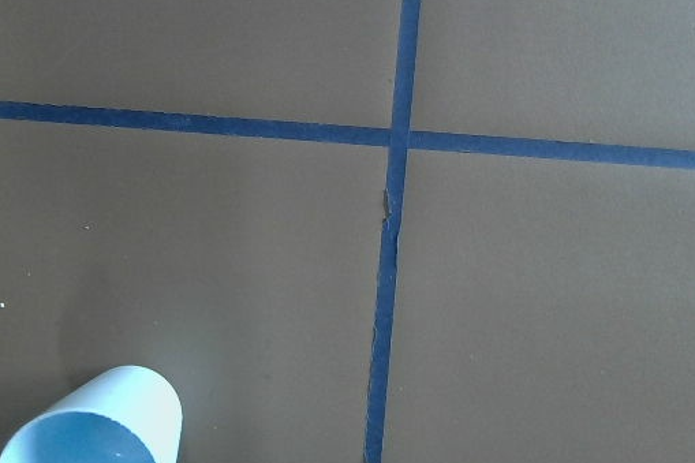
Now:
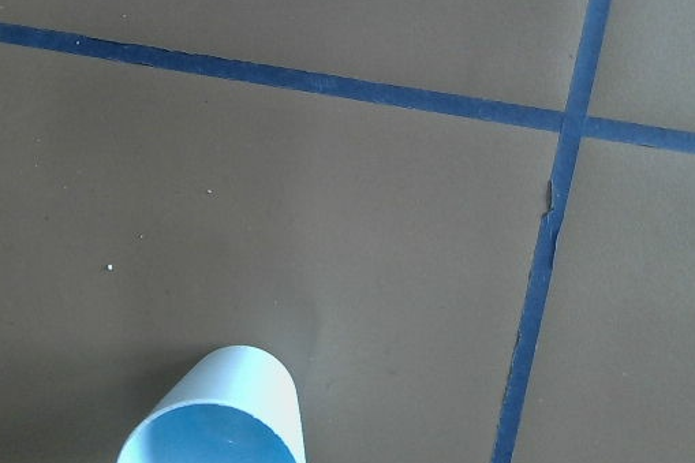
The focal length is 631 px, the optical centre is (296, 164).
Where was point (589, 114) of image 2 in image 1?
[411, 128]
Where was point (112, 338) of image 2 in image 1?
[9, 370]
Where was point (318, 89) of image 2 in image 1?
[175, 127]
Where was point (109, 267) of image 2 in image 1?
[1, 304]
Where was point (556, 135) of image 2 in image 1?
[386, 150]
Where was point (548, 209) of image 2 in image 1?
[386, 215]
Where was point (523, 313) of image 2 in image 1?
[377, 310]
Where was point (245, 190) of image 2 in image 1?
[118, 223]
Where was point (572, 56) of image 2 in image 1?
[391, 80]
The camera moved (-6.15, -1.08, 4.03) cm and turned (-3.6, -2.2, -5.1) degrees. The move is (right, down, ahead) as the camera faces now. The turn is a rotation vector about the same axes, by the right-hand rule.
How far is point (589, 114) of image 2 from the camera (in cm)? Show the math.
Same point in image 1: (411, 128)
Lens distortion: small
With the camera's turn undone = (411, 128) rotated by (3.6, 2.2, 5.1) degrees = (441, 99)
Parallax in x = 441 - 589 = -148 px
Pixels from centre = 441 - 296 = 145 px
Depth = (focal length * move right - pixels from centre * move ahead) / parallax = (631 * (-6.15) - 145 * 4.03) / (-148) = (-3880.65 - 584.35) / (-148) = -4465 / (-148) = 30.2 cm
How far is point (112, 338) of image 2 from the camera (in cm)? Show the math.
Same point in image 1: (9, 370)
Lens distortion: small
With the camera's turn undone = (9, 370) rotated by (3.6, 2.2, 5.1) degrees = (27, 300)
Parallax in x = 27 - 112 = -85 px
Pixels from centre = 27 - 296 = -269 px
Depth = (focal length * move right - pixels from centre * move ahead) / parallax = (631 * (-6.15) - (-269) * 4.03) / (-85) = (-3880.65 - (-1084.07)) / (-85) = -2796.58 / (-85) = 32.9 cm
